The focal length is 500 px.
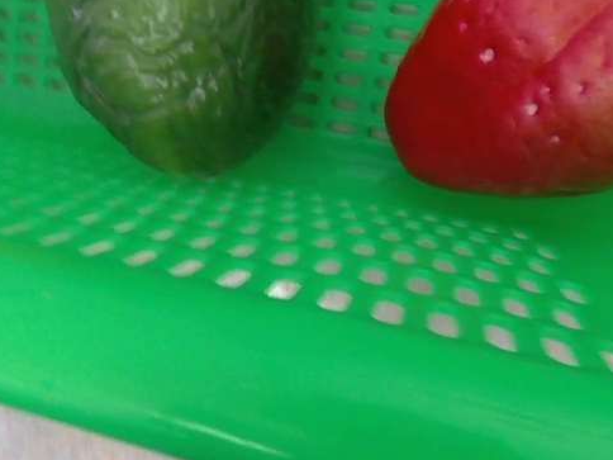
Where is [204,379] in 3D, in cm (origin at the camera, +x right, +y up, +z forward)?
(-1.1, -1.6, 5.2)

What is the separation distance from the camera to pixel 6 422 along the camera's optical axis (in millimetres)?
180

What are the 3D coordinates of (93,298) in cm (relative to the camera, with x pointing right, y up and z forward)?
(-2.5, -0.8, 5.7)

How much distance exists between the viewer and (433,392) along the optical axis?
0.050 metres

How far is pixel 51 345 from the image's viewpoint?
5.5cm

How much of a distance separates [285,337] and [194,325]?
0.010 m

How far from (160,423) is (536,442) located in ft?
0.126

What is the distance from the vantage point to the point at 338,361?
5.2 cm

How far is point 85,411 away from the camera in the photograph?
0.053 metres

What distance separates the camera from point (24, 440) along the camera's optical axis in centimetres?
17.8

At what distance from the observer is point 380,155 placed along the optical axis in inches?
5.33

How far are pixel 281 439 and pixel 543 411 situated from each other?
0.088ft

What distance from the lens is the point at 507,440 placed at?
0.156ft

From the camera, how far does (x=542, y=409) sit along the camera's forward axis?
0.159ft

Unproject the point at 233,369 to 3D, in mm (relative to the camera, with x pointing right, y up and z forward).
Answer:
(-8, -15, 52)
